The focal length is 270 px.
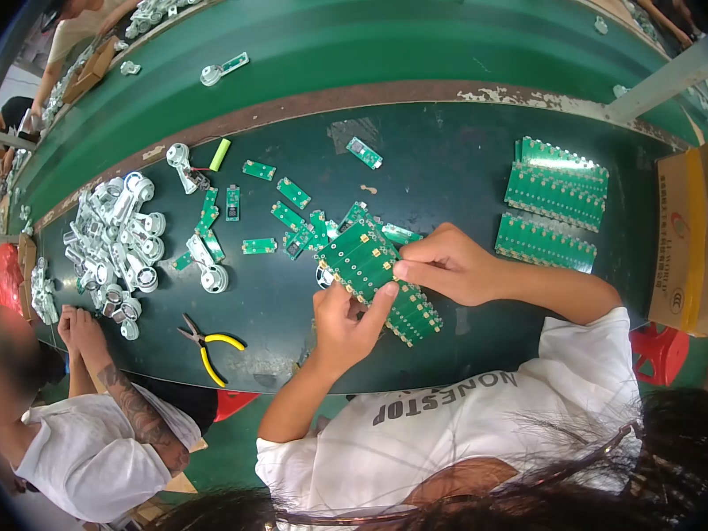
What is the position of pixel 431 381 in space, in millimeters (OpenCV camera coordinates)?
(108, 162, 348)

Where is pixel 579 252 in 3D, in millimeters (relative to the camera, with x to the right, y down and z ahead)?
(328, -17, 297)

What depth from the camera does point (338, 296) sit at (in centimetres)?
23.2

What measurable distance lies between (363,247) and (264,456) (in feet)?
1.06

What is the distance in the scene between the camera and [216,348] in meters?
0.37

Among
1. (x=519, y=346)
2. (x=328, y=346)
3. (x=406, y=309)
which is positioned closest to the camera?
(x=328, y=346)

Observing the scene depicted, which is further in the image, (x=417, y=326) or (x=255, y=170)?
(x=255, y=170)

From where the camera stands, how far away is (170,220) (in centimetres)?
37.1

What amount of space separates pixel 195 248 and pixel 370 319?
287 millimetres

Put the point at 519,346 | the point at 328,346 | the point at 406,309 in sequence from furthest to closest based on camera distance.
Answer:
1. the point at 519,346
2. the point at 406,309
3. the point at 328,346

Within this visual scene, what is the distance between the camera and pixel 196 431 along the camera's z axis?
527 mm

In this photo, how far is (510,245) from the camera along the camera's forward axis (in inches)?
12.45

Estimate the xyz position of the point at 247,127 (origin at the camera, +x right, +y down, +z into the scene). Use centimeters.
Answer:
(-16.2, -20.8, 35.2)

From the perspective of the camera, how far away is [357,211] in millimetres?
335

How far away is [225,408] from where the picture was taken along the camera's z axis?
702mm

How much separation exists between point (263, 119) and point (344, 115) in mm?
123

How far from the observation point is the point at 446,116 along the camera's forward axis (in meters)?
0.32

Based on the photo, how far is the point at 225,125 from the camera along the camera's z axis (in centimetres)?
35.1

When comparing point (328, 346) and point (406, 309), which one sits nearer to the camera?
point (328, 346)

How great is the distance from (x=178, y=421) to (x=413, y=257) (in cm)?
67.9

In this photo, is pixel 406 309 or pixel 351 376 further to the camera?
pixel 351 376

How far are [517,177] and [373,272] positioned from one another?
0.23 m

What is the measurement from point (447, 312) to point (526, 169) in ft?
0.71
